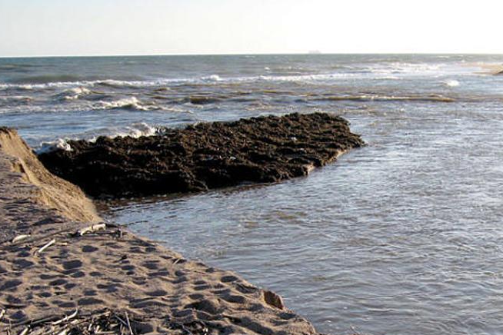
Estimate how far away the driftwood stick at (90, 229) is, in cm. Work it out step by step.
Edges: (74, 233), (106, 225)
Physical span ≈ 34.0 cm
Span in pixels = √((106 - 74)² + (233 - 225)²) = 33 px
Focal length ≈ 660 px
Distance = focal length · physical span / span in pixels = 660 · 34.0 / 33 = 680.0 cm
